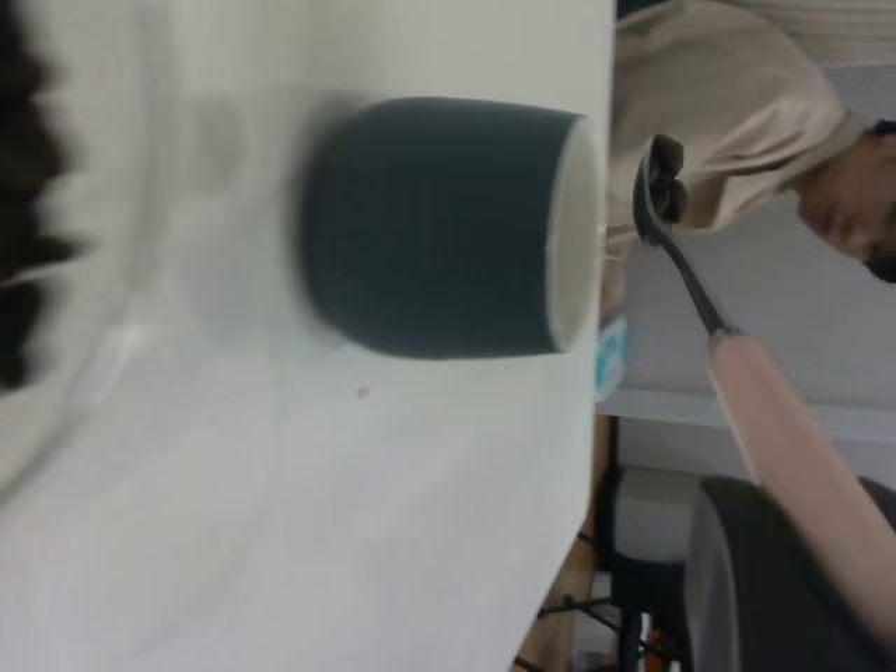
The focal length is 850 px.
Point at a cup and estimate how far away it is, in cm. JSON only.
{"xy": [434, 226], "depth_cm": 26.3}
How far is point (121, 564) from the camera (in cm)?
23.0
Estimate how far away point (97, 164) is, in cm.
20.8
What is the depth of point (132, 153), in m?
0.22
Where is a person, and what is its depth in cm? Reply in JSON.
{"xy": [742, 126], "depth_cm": 105.0}
